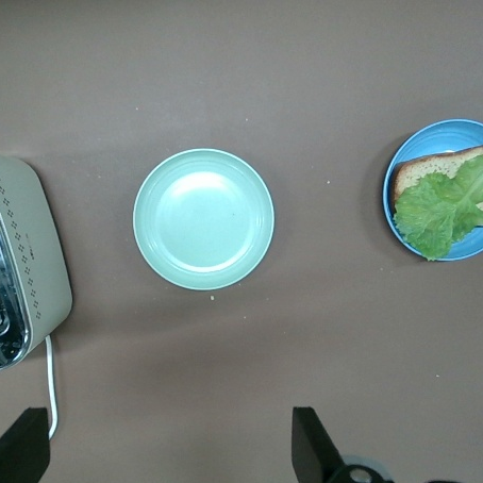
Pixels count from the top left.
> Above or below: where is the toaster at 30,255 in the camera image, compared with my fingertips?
Above.
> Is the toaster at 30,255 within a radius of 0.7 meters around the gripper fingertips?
Yes.
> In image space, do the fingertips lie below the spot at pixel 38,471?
No.
